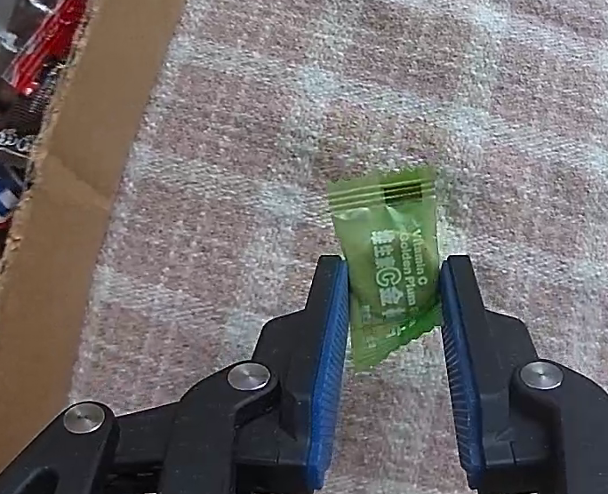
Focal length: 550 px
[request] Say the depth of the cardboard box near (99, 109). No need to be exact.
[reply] Its depth is about 12 centimetres.
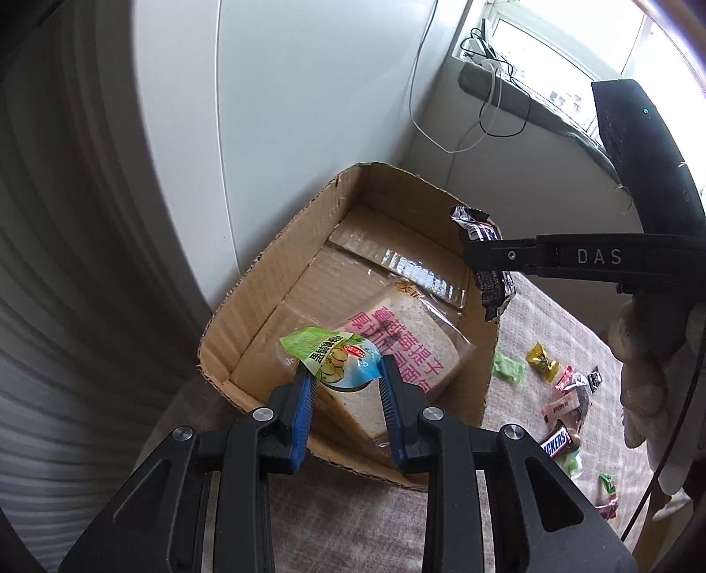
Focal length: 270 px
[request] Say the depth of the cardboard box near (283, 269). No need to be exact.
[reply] Its depth is about 21 centimetres.
